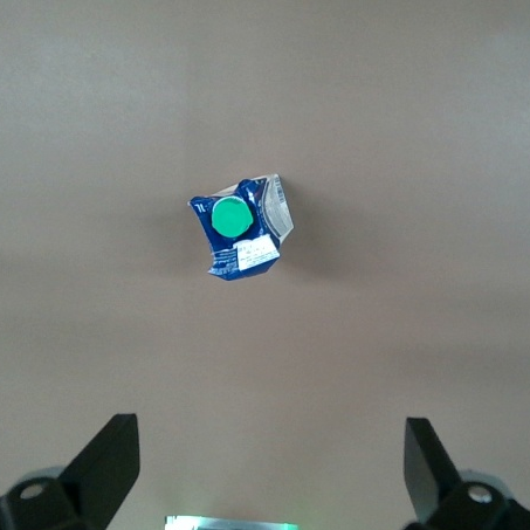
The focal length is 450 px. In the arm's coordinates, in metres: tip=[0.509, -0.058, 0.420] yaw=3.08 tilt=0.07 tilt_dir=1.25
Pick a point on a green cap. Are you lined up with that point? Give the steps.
Green cap: pixel (231, 214)
Spot straight below the gripper: (299, 250)
Offset right in the image ≈ -0.052 m
Offset up in the image ≈ 0.061 m
Image right, in the arm's axes = (cos(yaw), sin(yaw)) = (cos(3.08), sin(3.08)) = (-0.998, 0.062)
Image up, in the arm's axes = (-sin(yaw), cos(yaw)) = (-0.062, -0.998)
Move = offset right × image right + offset up × image up = -0.052 × (-0.998, 0.062) + 0.061 × (-0.062, -0.998) = (0.048, -0.064) m
New position = tip + move = (0.509, -0.058) + (0.048, -0.064) = (0.557, -0.122) m
Length of the move = √(0.048² + (-0.064)²) = 0.080 m
Lined up (within 0.02 m)? 0.080 ≥ 0.02, so no
